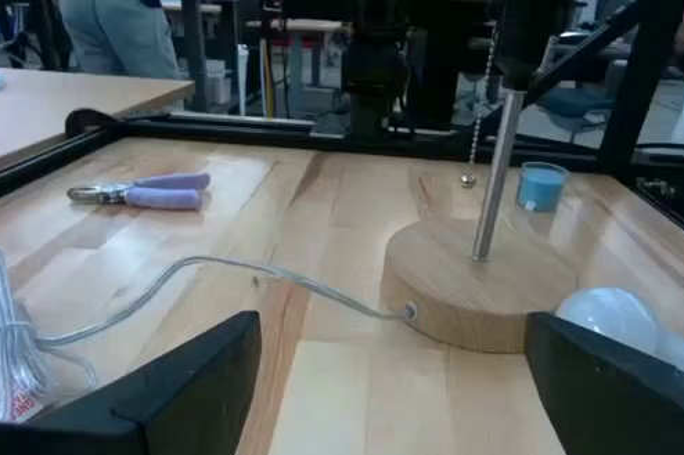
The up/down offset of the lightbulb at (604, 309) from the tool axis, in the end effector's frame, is 2.5 inches down.
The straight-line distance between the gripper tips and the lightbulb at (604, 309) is 7.9 inches.
